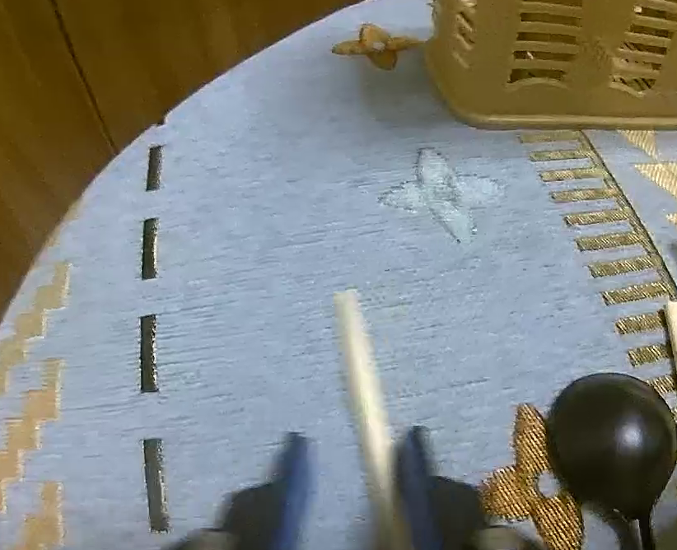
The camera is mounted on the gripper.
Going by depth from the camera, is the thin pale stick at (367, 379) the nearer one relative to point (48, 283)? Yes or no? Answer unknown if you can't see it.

yes

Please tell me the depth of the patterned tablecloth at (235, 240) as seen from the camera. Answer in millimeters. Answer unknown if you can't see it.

168

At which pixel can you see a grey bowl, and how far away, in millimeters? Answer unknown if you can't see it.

unknown

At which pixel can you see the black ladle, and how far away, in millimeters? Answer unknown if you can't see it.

(614, 429), 115 mm

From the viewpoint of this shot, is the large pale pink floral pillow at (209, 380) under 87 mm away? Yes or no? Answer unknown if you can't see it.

unknown

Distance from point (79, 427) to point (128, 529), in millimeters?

36

